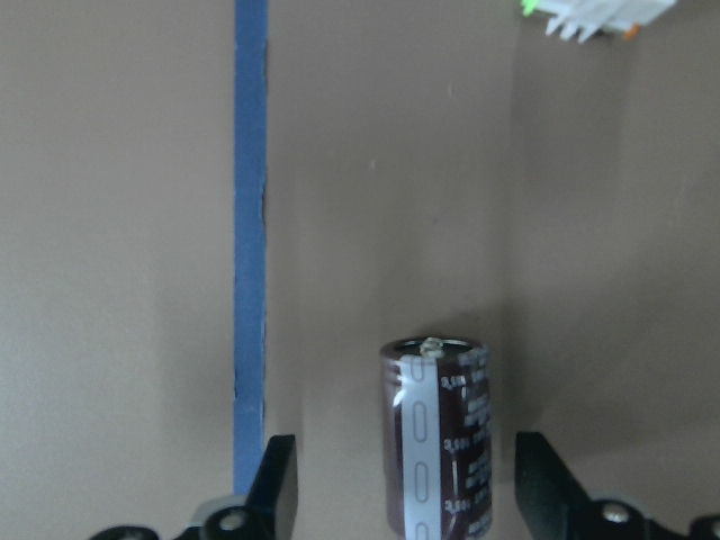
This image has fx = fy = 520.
Tell me how far it is between the capacitor at [440, 444] and point [89, 237]. Report lengths in centimetres. Round it. Leave out the unit.
=> 12
Tell me how far it is between point [125, 133] and point [470, 135]. Report lengths in centimetres. Round it. Leave out the unit.
=> 11
Tell me how far it is between point [464, 125] and point [326, 437]. Report lengths in centimetres. Round it. Leave out the unit.
=> 11
Tell me how far it is between point [662, 477] and point [329, 410]. Report lengths in centimetres. Round it. Leave out the unit.
=> 11
